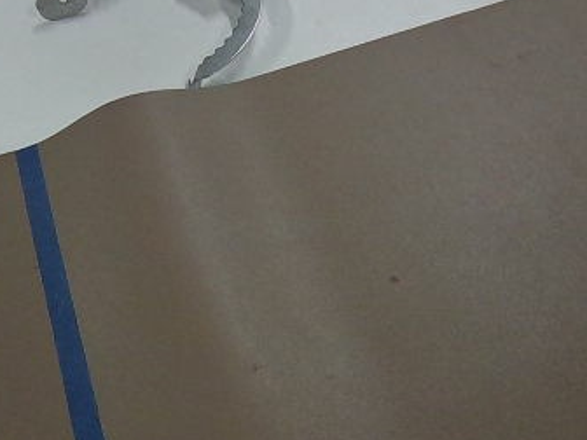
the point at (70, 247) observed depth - 31.7 cm
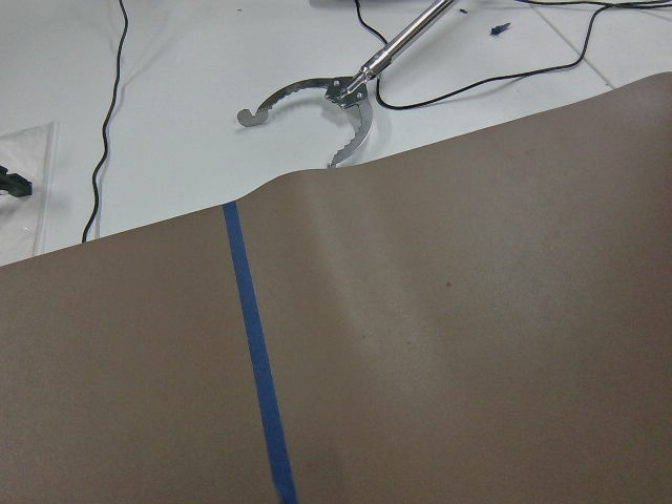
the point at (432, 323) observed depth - 28.5 cm
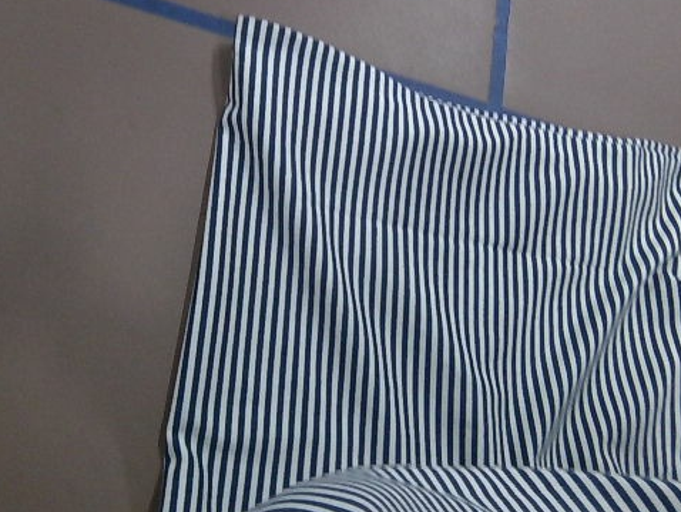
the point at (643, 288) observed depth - 39.8 cm
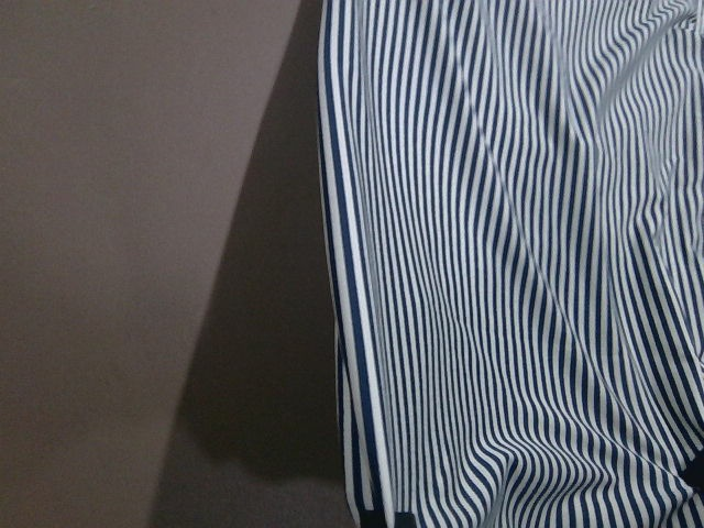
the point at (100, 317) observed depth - 22.5 cm
